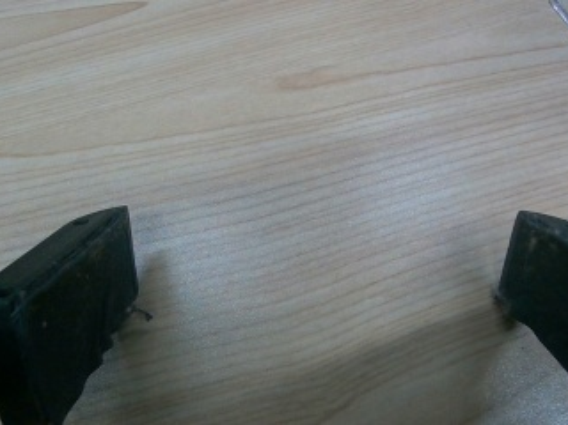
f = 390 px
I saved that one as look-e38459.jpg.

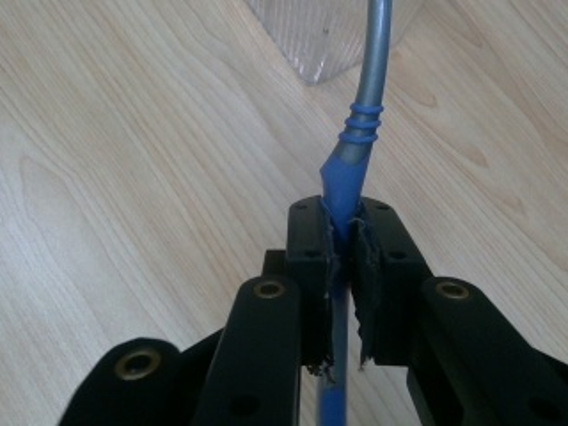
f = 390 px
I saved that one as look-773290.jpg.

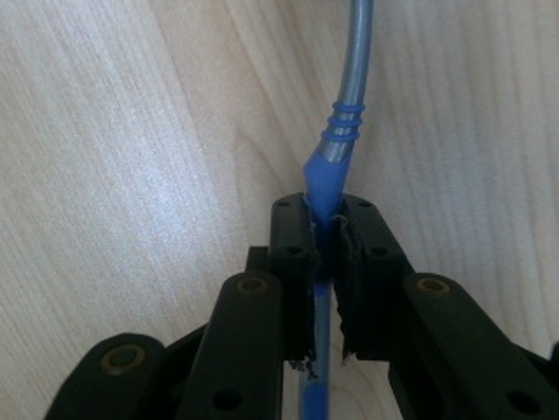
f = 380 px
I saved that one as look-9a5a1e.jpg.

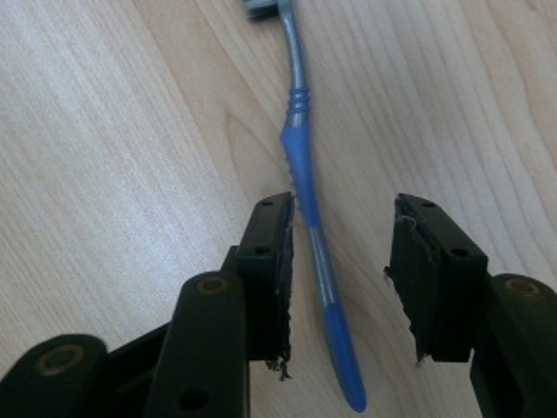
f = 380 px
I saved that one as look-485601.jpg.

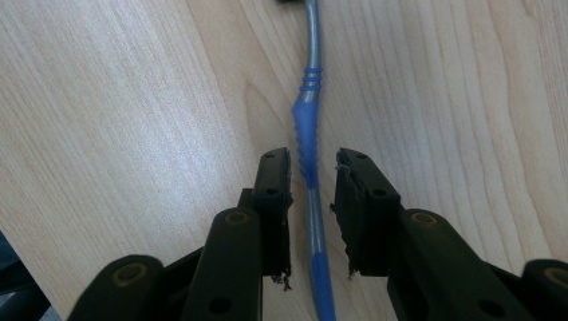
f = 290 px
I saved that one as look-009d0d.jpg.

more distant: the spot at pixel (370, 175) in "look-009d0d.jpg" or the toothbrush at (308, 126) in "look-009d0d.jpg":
The toothbrush at (308, 126) in "look-009d0d.jpg"
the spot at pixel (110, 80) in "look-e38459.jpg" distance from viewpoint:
13.4 centimeters
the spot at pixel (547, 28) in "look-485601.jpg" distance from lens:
14.6 centimeters
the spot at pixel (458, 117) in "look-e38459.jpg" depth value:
13.2 centimeters
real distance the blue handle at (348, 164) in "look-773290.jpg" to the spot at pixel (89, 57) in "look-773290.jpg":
20.4 centimeters
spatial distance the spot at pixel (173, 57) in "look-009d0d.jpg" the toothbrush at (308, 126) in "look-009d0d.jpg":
6.3 centimeters
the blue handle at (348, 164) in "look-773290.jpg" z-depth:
9.2 centimeters
